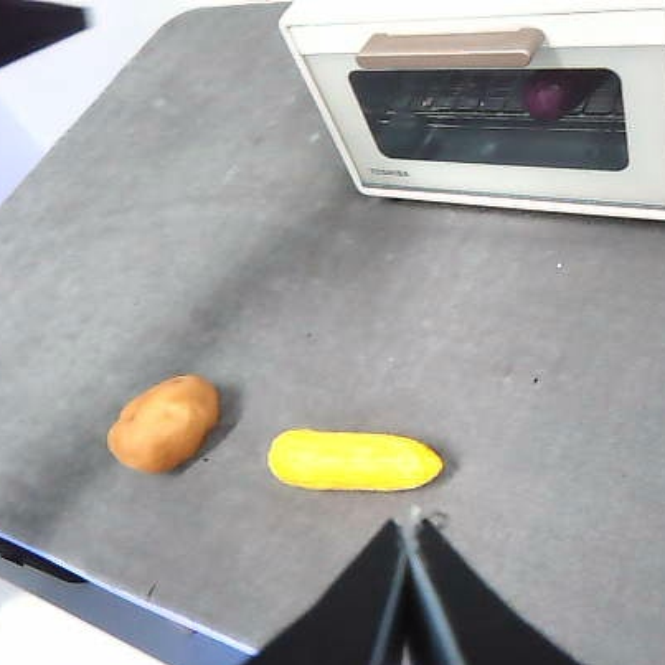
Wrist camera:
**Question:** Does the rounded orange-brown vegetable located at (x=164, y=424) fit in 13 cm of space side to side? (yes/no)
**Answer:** Yes

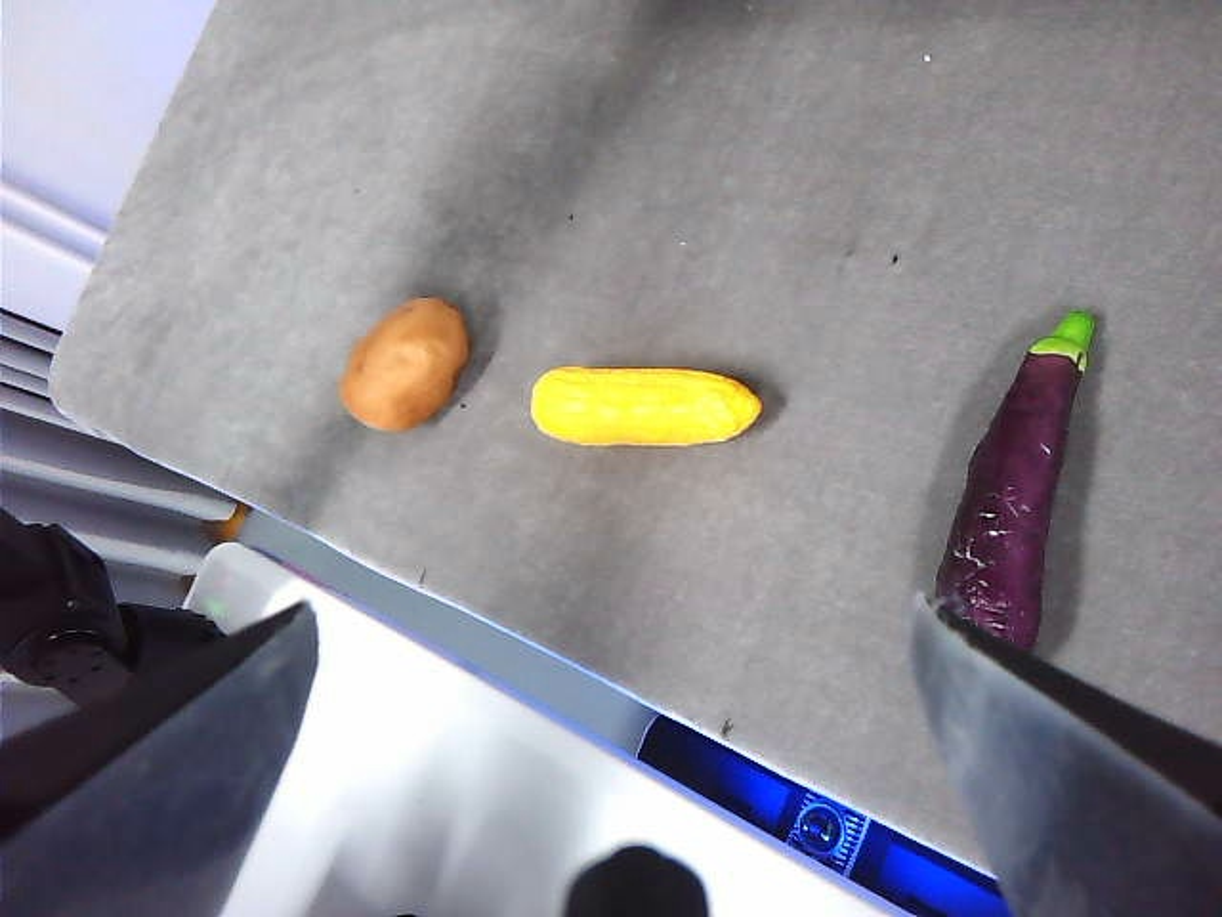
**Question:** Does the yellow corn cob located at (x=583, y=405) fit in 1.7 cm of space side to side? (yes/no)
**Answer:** No

